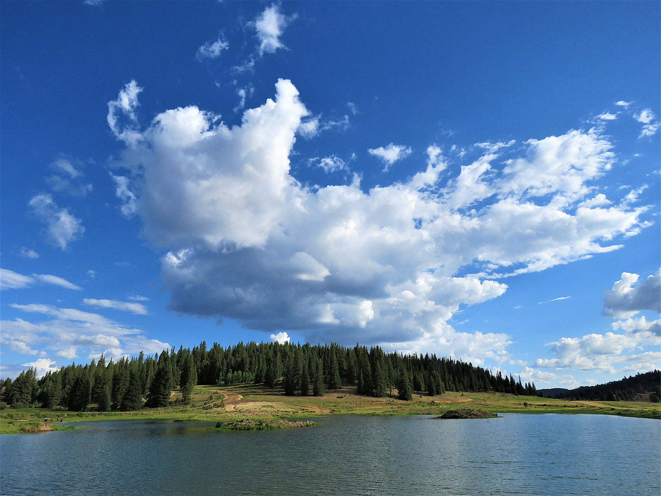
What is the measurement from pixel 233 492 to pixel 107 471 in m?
19.5

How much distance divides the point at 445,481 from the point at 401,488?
5367 mm

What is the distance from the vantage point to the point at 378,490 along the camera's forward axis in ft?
107

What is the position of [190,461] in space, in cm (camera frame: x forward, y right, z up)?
(4556, -1736, -2653)

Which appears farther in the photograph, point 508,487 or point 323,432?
point 323,432

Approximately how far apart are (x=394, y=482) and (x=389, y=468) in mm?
6529

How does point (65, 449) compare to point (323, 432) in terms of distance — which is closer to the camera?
point (65, 449)

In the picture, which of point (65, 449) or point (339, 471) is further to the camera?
point (65, 449)

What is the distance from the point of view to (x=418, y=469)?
40.9m

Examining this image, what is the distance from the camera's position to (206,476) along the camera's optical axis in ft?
126

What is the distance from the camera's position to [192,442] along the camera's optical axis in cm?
6144

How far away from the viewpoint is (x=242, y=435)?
71500 mm

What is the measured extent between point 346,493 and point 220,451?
27.7 meters

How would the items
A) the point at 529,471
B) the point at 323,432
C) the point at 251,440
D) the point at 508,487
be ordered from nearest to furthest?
the point at 508,487, the point at 529,471, the point at 251,440, the point at 323,432

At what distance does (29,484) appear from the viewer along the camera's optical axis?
3644 cm

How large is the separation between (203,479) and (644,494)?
131 ft

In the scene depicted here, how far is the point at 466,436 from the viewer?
225ft

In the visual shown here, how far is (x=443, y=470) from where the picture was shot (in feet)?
132

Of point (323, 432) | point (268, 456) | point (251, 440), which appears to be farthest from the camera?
point (323, 432)

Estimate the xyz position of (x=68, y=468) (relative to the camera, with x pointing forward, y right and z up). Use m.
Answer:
(43.09, -30.75, -25.89)

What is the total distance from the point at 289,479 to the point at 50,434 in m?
69.8

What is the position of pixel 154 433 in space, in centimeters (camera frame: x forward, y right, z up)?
(7581, -3635, -3828)

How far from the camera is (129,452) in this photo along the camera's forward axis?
176ft
